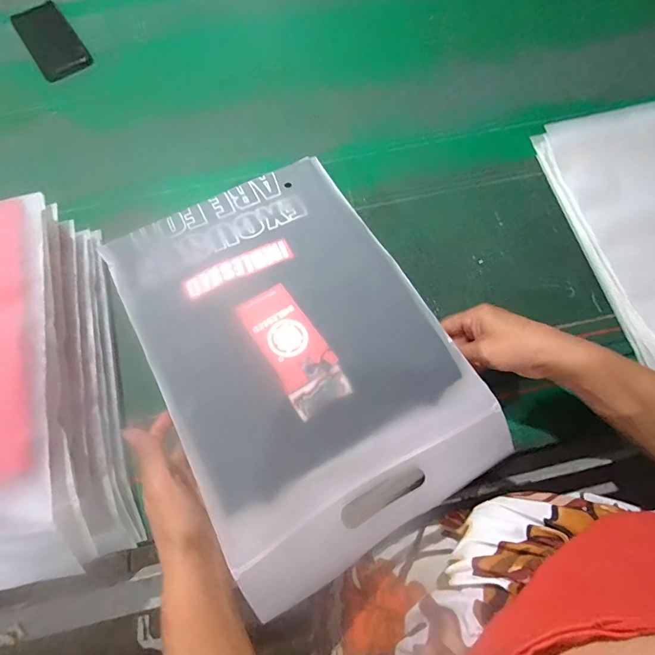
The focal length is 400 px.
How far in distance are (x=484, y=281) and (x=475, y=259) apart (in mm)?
30

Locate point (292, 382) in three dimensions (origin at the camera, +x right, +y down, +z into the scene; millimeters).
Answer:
(-29, 45, 322)

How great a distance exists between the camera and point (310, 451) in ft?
1.043

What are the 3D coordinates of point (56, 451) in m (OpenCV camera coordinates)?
(-0.223, 0.102, 0.327)

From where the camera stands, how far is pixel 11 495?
11.78 inches

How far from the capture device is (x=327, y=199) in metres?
0.398

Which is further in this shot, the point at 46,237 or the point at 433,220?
the point at 433,220

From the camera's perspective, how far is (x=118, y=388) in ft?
1.460

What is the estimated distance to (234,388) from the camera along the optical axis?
32.6 cm

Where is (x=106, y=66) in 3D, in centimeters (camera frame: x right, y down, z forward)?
(-40.9, -48.1, 73.5)

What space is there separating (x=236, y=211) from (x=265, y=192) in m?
0.037

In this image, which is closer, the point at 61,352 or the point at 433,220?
the point at 61,352

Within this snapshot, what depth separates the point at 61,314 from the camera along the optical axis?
0.394m

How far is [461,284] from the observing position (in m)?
0.505

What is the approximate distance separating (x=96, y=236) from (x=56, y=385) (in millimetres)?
227

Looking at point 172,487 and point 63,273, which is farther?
point 63,273

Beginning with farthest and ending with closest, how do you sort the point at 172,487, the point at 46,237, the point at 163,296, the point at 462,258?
the point at 462,258 > the point at 46,237 > the point at 163,296 > the point at 172,487

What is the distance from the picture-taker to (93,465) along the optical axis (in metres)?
0.372

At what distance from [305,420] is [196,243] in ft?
0.644

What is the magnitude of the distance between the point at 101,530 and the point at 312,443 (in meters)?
0.212

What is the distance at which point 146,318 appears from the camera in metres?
0.357

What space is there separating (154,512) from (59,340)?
0.645 ft

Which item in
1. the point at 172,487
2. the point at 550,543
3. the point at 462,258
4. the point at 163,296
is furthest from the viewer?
the point at 462,258
